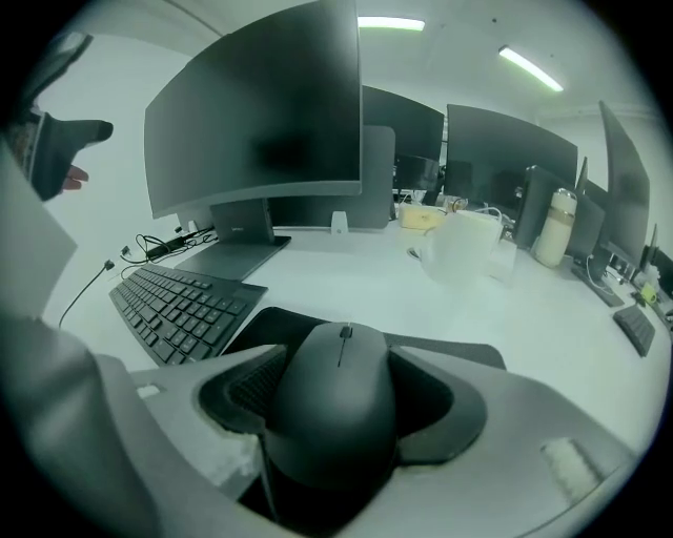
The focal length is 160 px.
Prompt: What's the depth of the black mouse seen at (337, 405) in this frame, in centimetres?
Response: 7

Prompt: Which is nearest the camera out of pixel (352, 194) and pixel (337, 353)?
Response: pixel (337, 353)

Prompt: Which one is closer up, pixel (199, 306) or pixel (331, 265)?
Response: pixel (199, 306)

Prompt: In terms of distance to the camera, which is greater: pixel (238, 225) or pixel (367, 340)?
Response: pixel (238, 225)

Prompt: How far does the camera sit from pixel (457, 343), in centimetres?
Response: 12

